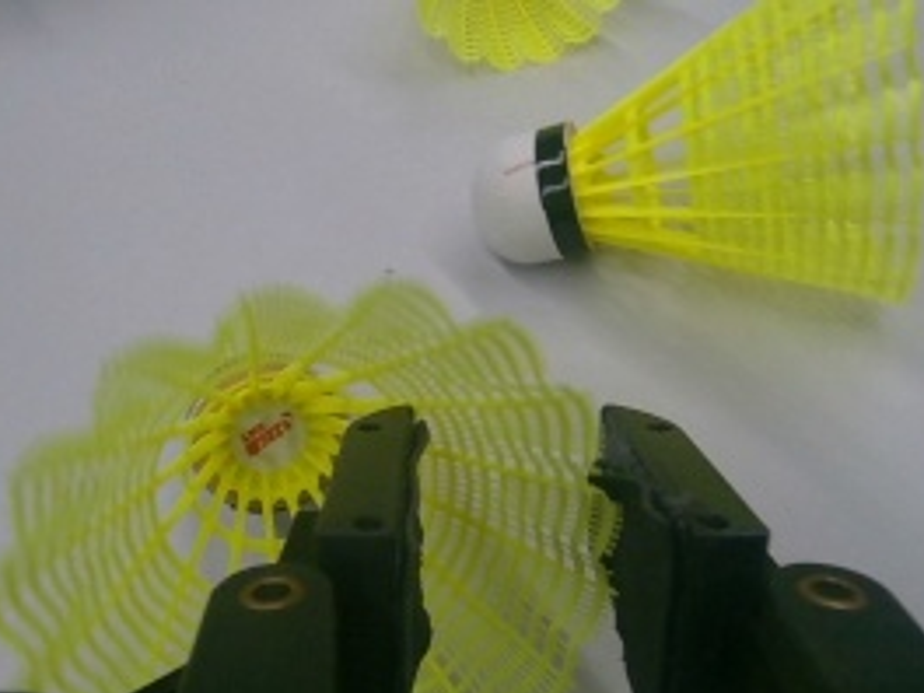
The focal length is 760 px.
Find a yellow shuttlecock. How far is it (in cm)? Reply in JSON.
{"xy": [747, 169], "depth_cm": 12.8}
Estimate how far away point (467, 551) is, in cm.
11.6
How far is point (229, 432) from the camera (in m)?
0.142
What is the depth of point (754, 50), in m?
0.127
